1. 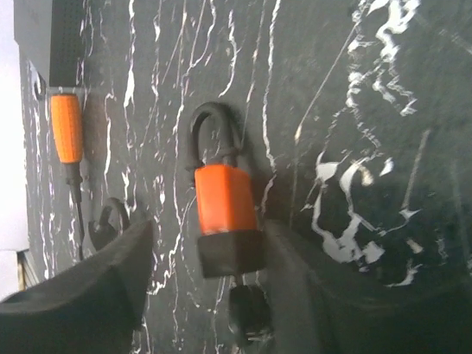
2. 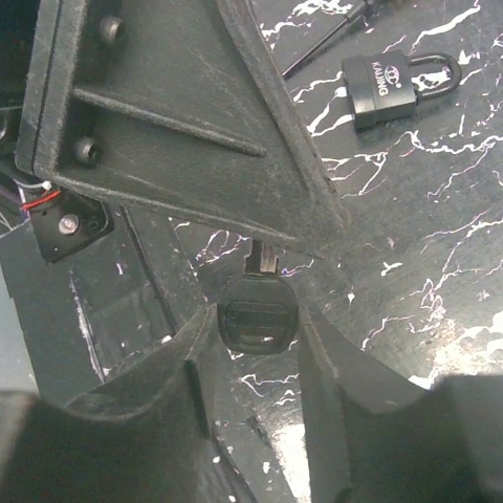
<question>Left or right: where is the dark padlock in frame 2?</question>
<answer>right</answer>
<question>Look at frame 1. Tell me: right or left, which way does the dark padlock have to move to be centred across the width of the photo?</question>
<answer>right</answer>
